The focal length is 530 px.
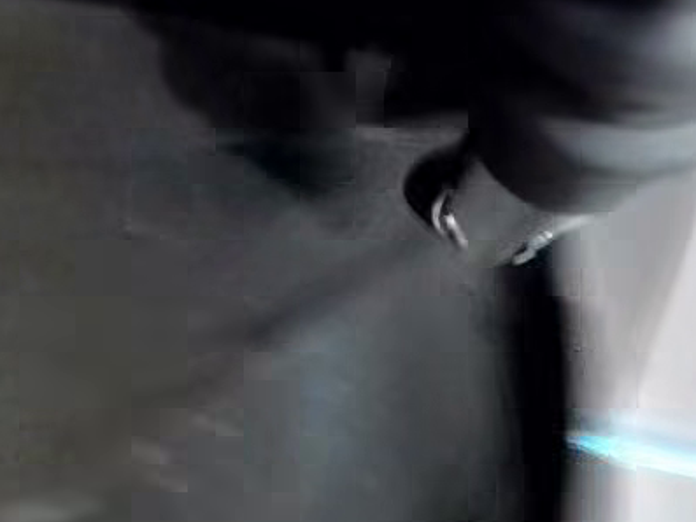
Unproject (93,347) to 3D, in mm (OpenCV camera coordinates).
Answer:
(-39, 13, 85)

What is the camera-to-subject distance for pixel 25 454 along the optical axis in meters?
0.080

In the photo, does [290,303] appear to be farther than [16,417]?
Yes

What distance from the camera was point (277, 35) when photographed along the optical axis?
0.305 ft

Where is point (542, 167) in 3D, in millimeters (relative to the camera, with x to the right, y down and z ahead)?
(26, -12, 68)

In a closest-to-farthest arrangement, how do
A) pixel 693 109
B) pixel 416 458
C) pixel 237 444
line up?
1. pixel 693 109
2. pixel 237 444
3. pixel 416 458

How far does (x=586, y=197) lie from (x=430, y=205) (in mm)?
27

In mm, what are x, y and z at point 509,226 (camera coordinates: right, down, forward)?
(26, -6, 84)

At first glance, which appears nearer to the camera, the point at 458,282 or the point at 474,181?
the point at 474,181

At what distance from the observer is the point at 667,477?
546mm

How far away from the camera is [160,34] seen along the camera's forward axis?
8.2cm

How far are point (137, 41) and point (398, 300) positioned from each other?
0.084 meters

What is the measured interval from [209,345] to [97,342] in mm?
20

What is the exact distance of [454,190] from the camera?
8.3cm

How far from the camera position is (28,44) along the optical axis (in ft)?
0.226

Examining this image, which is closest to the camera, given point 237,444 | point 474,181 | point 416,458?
point 474,181

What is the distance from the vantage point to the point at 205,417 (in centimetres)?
10.1

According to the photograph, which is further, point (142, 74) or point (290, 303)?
point (290, 303)

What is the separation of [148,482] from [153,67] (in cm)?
6.9

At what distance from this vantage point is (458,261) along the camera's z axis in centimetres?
15.2

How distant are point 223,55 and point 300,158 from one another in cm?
2.7

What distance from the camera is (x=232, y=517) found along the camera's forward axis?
0.106 m

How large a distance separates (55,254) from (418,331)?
0.090 meters
